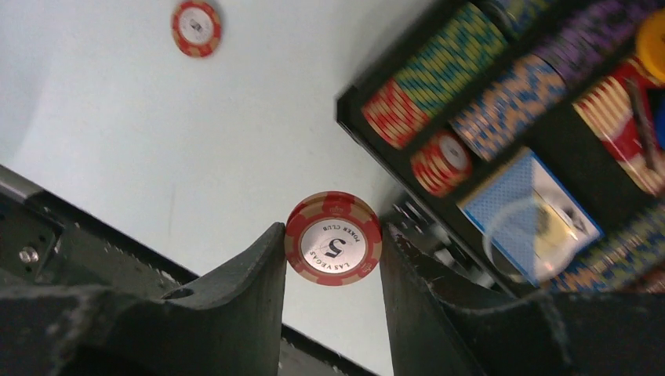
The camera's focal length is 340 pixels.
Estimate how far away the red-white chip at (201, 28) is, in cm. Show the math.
Real size ≈ 4.2 cm
Endpoints: (172, 28), (221, 28)
Size in pixels = 221 - 172 = 49 px
Distance from the camera = focal length · real size / size in pixels = 340 · 4.2 / 49 = 29.1 cm
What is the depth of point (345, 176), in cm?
30.9
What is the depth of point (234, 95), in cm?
29.0
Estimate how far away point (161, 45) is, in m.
0.279
